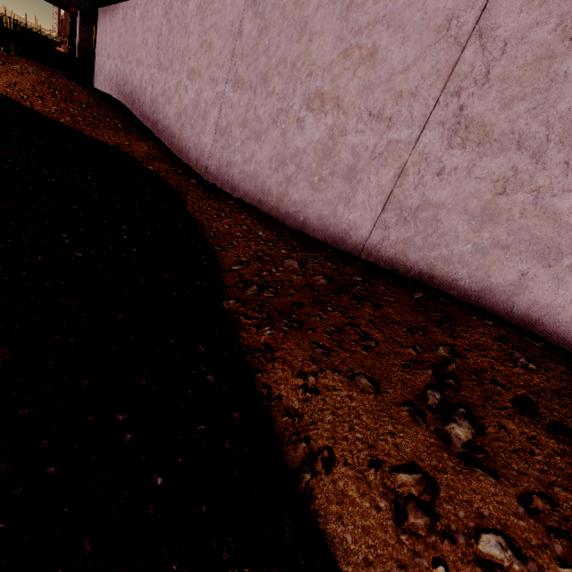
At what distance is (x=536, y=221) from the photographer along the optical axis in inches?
85.4

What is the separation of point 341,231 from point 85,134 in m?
6.58

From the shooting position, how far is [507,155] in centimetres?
228

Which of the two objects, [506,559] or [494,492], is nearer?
[506,559]

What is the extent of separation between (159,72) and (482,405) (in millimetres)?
9466

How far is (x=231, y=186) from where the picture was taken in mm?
5121

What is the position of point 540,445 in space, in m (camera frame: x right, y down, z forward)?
(1.21, 0.76, 1.36)

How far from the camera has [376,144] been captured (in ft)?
10.1

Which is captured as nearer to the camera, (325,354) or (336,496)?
(336,496)

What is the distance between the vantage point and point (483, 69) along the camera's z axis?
7.80 feet

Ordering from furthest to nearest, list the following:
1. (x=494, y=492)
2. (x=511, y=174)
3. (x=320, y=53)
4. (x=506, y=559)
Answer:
(x=320, y=53)
(x=511, y=174)
(x=494, y=492)
(x=506, y=559)

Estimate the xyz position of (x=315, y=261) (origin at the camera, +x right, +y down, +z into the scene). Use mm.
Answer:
(323, -265, 3086)

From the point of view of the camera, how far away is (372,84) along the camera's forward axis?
122 inches

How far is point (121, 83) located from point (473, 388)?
13.0m

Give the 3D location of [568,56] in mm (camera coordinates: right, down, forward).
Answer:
(1994, -1616, 2016)

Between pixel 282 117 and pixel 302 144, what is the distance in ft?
2.08

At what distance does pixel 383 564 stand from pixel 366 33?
4362 millimetres

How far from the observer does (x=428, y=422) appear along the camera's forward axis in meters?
1.48

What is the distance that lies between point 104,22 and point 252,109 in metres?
11.9

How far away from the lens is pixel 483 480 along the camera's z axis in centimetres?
124

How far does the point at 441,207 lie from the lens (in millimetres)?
2641

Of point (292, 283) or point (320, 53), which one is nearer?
point (292, 283)

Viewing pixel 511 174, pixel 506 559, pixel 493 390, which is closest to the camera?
pixel 506 559
